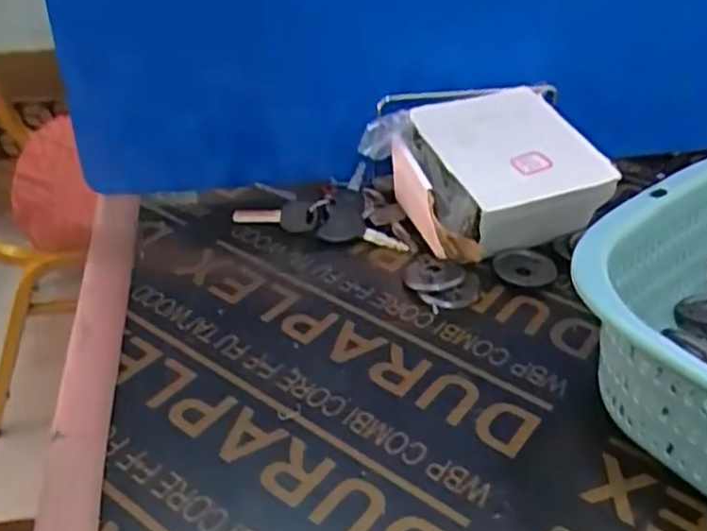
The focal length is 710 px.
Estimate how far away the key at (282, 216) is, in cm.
54.1
